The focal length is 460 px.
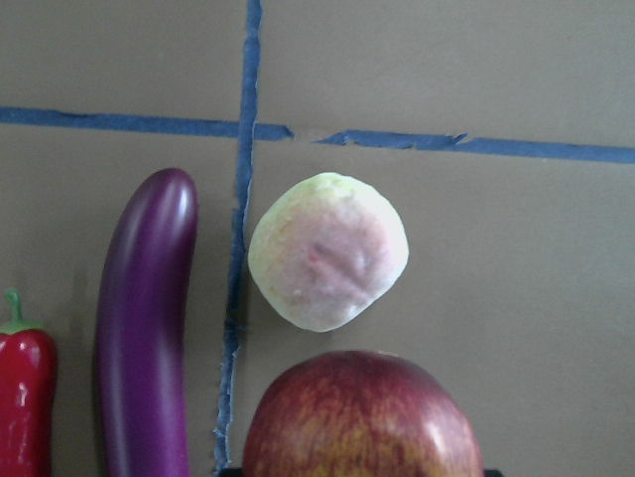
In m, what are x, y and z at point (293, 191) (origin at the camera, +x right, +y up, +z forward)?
(-0.012, 0.022, 0.222)

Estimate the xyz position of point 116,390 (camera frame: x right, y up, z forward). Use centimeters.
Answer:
(-9.8, -7.4, 22.2)

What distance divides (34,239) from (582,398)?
1.098ft

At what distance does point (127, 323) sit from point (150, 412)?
0.04 meters

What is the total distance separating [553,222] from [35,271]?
12.15 inches

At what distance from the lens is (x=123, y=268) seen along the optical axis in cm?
22.9

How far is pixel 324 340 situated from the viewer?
0.27 m

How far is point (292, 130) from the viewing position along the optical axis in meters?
0.28

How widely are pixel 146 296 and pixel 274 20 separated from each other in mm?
185

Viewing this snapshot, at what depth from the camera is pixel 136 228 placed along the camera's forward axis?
0.765 ft

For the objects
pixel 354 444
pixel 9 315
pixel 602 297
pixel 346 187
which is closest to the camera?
pixel 354 444

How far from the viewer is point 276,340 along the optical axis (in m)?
0.26

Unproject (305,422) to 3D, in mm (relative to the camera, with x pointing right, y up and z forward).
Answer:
(-5, -63, 155)

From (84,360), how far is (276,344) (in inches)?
4.21

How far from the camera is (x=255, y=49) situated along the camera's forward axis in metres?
0.28

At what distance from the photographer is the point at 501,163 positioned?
11.27 inches

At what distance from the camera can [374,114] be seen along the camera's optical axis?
28.4 centimetres

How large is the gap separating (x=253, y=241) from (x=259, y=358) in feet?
0.25

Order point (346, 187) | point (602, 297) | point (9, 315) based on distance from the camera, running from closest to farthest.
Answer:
point (346, 187)
point (9, 315)
point (602, 297)

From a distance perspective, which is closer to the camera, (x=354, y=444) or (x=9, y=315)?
(x=354, y=444)

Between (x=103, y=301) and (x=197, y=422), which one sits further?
(x=197, y=422)

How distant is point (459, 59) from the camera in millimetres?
292

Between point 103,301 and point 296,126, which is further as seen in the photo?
point 296,126
